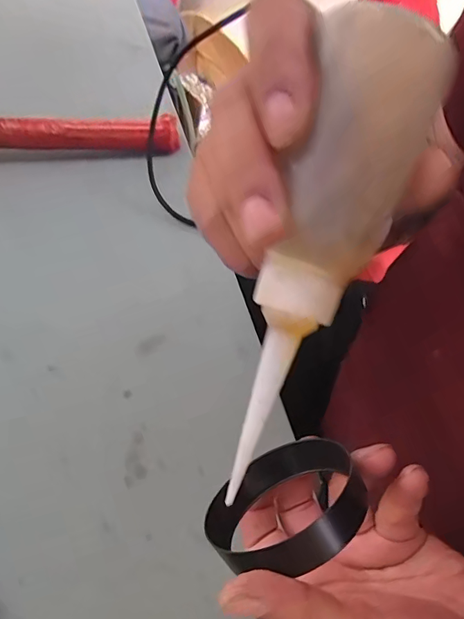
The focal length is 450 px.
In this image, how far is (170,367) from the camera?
41.8cm

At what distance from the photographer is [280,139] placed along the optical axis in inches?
6.14

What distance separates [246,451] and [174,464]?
20.9 cm

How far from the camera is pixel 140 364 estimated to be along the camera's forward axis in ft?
1.388

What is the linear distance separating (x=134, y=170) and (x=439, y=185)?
1.529 ft

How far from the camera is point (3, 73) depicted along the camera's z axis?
0.983 m

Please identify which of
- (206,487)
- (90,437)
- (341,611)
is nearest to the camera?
(341,611)

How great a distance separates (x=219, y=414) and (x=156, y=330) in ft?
0.359

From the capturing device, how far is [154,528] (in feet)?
1.119

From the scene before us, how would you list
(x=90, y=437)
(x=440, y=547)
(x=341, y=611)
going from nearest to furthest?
(x=341, y=611), (x=440, y=547), (x=90, y=437)

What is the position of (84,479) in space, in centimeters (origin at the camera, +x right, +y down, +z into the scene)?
(-12.5, 14.9, 36.3)

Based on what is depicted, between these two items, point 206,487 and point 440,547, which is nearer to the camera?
point 440,547

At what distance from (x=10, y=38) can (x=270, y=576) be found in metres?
1.040

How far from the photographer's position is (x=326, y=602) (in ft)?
0.478

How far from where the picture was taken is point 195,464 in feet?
1.170

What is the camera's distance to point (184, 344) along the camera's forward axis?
427 millimetres

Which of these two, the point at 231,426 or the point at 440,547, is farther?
the point at 231,426

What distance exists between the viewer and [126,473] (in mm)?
363

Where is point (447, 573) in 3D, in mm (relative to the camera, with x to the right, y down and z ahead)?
(99, 122, 184)

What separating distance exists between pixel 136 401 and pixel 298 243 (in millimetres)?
290

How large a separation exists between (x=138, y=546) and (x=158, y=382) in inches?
5.71

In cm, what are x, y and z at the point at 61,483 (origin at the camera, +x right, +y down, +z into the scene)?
(-14.5, 15.2, 36.2)
